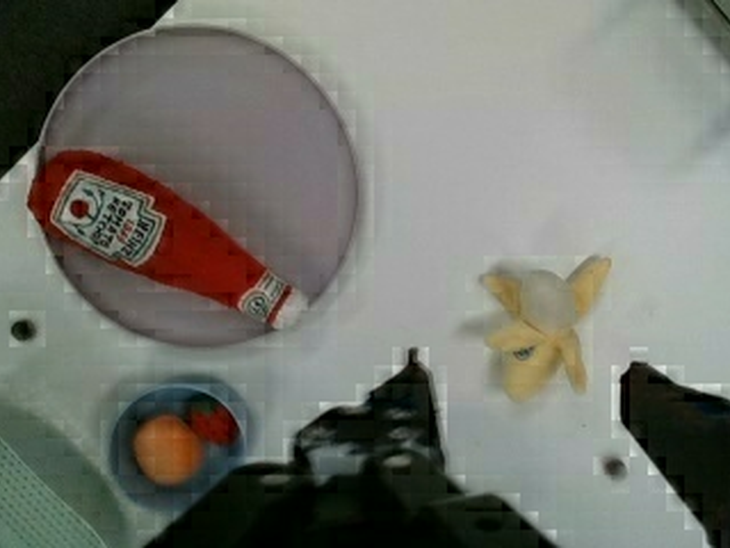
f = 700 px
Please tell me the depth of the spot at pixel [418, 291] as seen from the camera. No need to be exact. 0.59 m
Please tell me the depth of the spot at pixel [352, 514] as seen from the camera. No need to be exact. 0.10 m
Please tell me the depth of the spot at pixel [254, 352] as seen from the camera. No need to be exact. 0.59 m
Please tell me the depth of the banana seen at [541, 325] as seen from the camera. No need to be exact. 0.58 m
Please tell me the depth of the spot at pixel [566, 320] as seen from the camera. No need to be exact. 0.58 m
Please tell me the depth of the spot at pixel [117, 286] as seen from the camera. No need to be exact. 0.58 m
